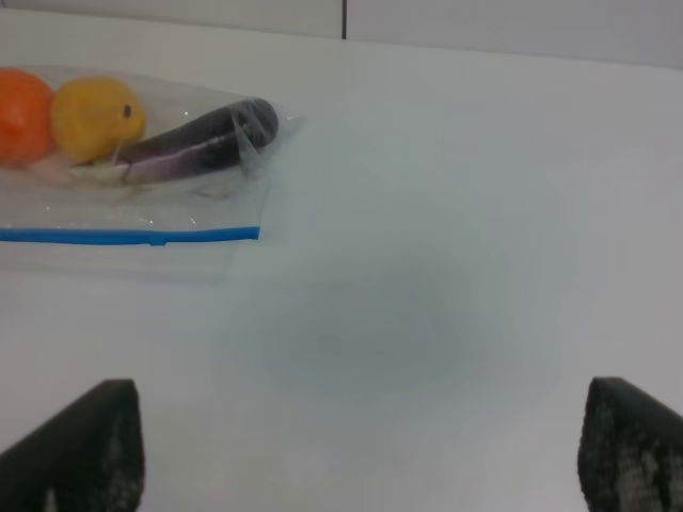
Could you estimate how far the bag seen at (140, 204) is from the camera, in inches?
20.6 inches
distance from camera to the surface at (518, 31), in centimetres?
65.2 centimetres
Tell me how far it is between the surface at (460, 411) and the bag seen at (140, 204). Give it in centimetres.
29.6 centimetres
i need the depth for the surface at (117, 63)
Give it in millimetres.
643 millimetres
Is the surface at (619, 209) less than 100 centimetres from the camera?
yes
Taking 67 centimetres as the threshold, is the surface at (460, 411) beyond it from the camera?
no
